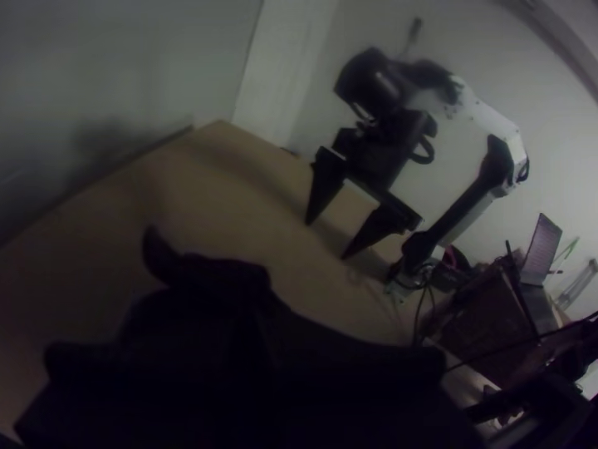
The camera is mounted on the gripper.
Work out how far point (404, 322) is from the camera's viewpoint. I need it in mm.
Approximately 566 millimetres.
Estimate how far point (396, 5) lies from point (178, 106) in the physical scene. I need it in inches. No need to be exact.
Approximately 52 inches.
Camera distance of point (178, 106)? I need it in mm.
Approximately 798 millimetres.
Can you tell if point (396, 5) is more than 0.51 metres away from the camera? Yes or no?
Yes.
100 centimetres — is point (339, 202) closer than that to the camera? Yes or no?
Yes.
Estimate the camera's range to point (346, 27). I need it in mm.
Approximately 1423 millimetres.
